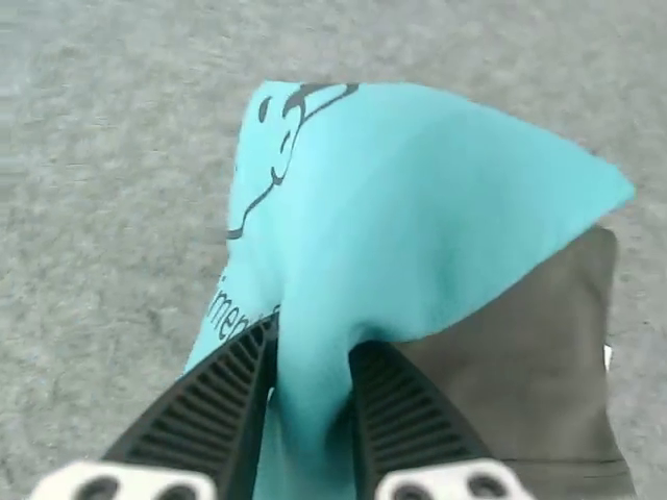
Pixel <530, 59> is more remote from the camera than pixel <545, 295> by 0.078m.
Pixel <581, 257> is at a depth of 0.280m.
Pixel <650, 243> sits 0.317m from the camera.
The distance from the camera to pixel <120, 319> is 0.265m.
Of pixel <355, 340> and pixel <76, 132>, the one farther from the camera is pixel <76, 132>.
